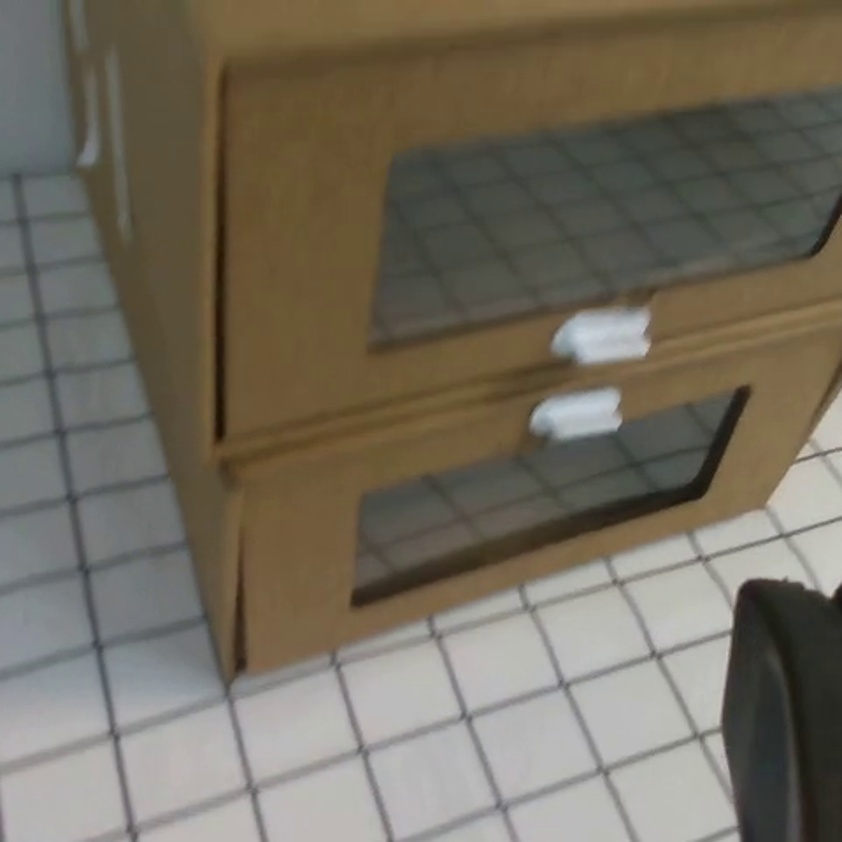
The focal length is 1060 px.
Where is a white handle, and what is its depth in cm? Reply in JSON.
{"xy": [586, 413], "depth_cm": 39.2}
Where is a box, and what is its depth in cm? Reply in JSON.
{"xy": [299, 148], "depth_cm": 26.6}
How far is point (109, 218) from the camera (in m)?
0.52
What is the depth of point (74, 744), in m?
0.43
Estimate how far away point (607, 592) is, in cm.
49.2
